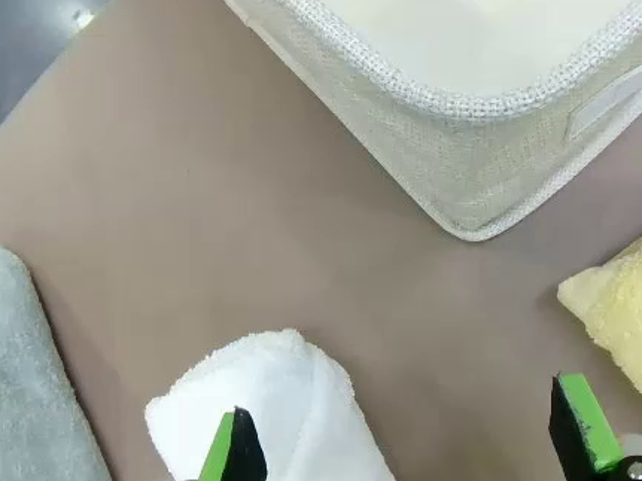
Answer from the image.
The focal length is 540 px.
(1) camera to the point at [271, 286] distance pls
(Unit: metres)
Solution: 0.264
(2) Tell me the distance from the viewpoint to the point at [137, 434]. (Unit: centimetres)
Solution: 27.5
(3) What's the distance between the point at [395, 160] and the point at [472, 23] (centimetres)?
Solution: 9.5
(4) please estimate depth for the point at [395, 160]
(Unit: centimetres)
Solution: 21.2
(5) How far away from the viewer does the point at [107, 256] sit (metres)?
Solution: 0.294
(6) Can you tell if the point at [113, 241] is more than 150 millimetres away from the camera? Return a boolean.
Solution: True
